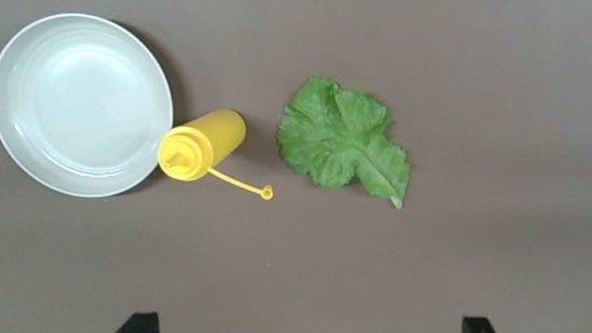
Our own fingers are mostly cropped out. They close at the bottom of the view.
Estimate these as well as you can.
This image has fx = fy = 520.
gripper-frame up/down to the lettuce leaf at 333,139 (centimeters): up: 1.5
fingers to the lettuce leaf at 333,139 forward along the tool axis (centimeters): 40.5
